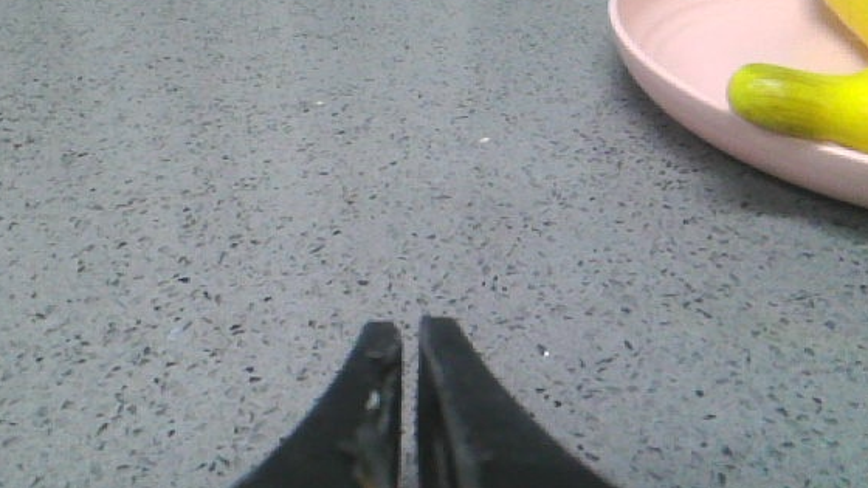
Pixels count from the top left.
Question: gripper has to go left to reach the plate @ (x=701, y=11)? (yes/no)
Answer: no

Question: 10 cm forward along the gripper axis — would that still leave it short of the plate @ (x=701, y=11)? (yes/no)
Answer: yes

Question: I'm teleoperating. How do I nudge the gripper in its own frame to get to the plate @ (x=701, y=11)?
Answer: 12.9 cm to the right / 3.0 cm up / 23.4 cm forward

